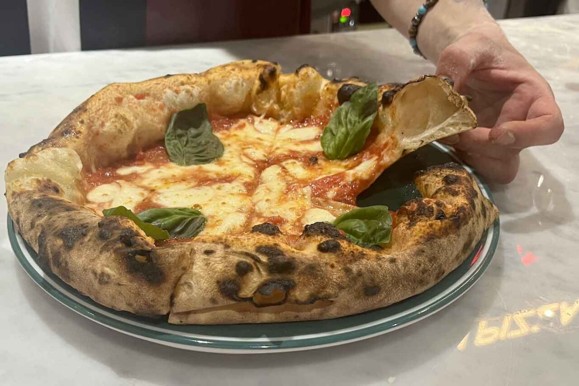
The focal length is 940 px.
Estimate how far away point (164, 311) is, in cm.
50.0
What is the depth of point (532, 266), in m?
0.613
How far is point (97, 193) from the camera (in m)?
0.616
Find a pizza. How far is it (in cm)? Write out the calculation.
Location: (248, 196)
Edges: (8, 202), (477, 189)
Apparent size = sqrt((477 - 8)^2 + (202 - 189)^2) = 469 px
Physical size: about 30.0 cm
Depth = focal length * physical size / apparent size = 940 * 30.0 / 469 = 60.1 cm
